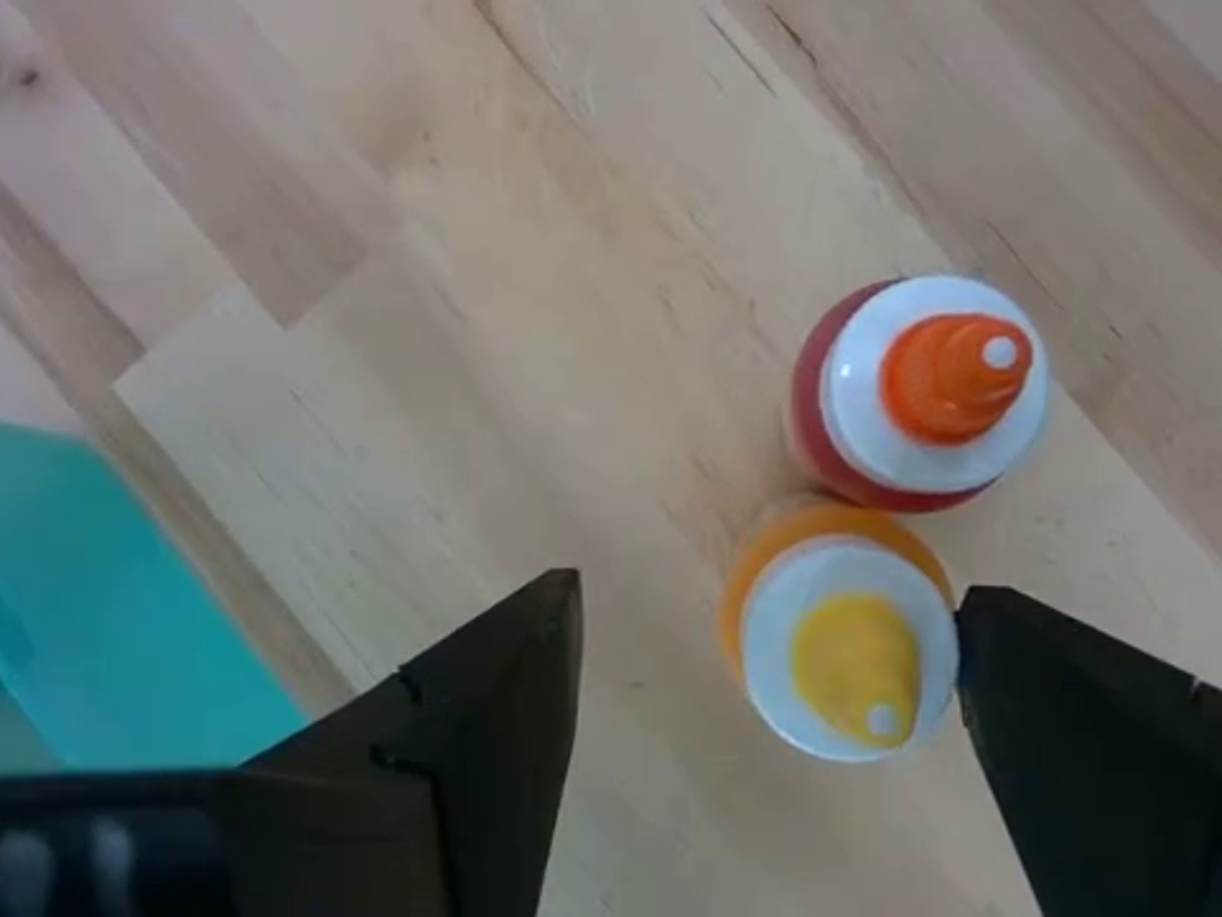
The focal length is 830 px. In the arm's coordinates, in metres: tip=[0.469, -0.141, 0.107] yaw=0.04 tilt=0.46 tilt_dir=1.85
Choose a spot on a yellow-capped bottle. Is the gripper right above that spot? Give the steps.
Yellow-capped bottle: at (838, 653)
Where the gripper would land: (778, 610)
Offset right in the picture ≈ 0.007 m
Offset up in the picture ≈ -0.003 m
Picture right, in the arm's axes = (cos(yaw), sin(yaw)) = (cos(0.04), sin(0.04)) = (0.999, 0.040)
Picture up, in the arm's axes = (-sin(yaw), cos(yaw)) = (-0.040, 0.999)
Move = offset right · picture right + offset up · picture up = 0.007 · (0.999, 0.040) + (-0.003) · (-0.040, 0.999) = (0.007, -0.003) m
Goal = tip + move = (0.469, -0.141) + (0.007, -0.003) = (0.476, -0.144) m
Length of the move = √(0.007² + (-0.003)²) = 0.008 m
Lined up (within 0.02 m)? 0.008 < 0.02, so yes
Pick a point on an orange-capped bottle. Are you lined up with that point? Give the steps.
Orange-capped bottle: at (920, 390)
Where the gripper would land: (778, 610)
Offset right in the picture ≈ 0.017 m
Offset up in the picture ≈ 0.026 m
Picture right, in the arm's axes = (cos(yaw), sin(yaw)) = (cos(0.04), sin(0.04)) = (0.999, 0.040)
Picture up, in the arm's axes = (-sin(yaw), cos(yaw)) = (-0.040, 0.999)
Move = offset right · picture right + offset up · picture up = 0.017 · (0.999, 0.040) + 0.026 · (-0.040, 0.999) = (0.016, 0.027) m
Goal = tip + move = (0.469, -0.141) + (0.016, 0.027) = (0.485, -0.114) m
Length of the move = √(0.016² + 0.027²) = 0.031 m
Lined up (within 0.02 m)? 0.031 ≥ 0.02, so no
